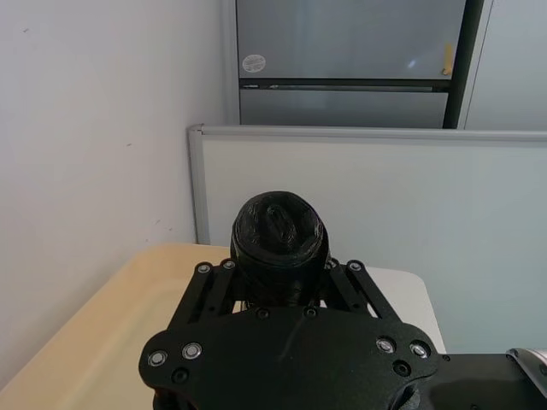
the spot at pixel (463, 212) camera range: 745 mm
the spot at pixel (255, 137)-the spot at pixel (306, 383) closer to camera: the spot at pixel (306, 383)
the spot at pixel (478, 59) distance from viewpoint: 845 mm
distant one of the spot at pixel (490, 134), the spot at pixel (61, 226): the spot at pixel (490, 134)
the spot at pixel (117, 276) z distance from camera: 480 mm
